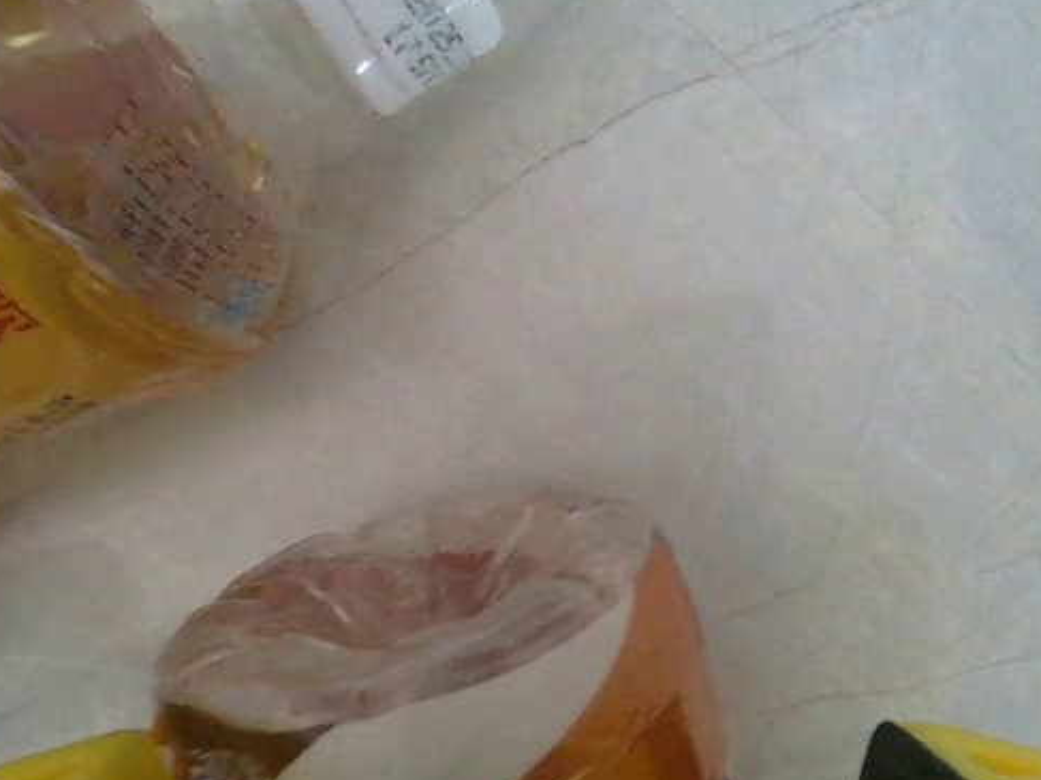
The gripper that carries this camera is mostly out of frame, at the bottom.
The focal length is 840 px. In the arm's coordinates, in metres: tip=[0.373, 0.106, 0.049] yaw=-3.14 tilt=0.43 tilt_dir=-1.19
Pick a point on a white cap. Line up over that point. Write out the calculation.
White cap: at (400, 7)
Spot straight below the gripper: (559, 668)
Offset right in the image ≈ -0.010 m
Offset up in the image ≈ 0.080 m
Image right, in the arm's axes = (cos(yaw), sin(yaw)) = (cos(-3.14), sin(-3.14)) = (-1.000, -0.002)
Image up, in the arm's axes = (-sin(yaw), cos(yaw)) = (0.002, -1.000)
Move = offset right * image right + offset up * image up = -0.010 * (-1.000, -0.002) + 0.080 * (0.002, -1.000) = (0.010, -0.080) m
New position = tip + move = (0.373, 0.106) + (0.010, -0.080) = (0.383, 0.026) m
Distance to move = sqrt(0.010^2 + (-0.080)^2) = 0.081 m
Lined up to begin with (within 0.02 m)? 0.081 >= 0.02, so no
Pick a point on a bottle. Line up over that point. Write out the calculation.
Bottle: at (86, 129)
Spot straight below the gripper: (559, 668)
Offset right in the image ≈ -0.040 m
Offset up in the image ≈ 0.068 m
Image right, in the arm's axes = (cos(yaw), sin(yaw)) = (cos(-3.14), sin(-3.14)) = (-1.000, -0.002)
Image up, in the arm's axes = (-sin(yaw), cos(yaw)) = (0.002, -1.000)
Move = offset right * image right + offset up * image up = -0.040 * (-1.000, -0.002) + 0.068 * (0.002, -1.000) = (0.040, -0.068) m
New position = tip + move = (0.373, 0.106) + (0.040, -0.068) = (0.413, 0.038) m
Distance to move = sqrt(0.040^2 + (-0.068)^2) = 0.079 m
Lined up to begin with (within 0.02 m)? 0.079 >= 0.02, so no
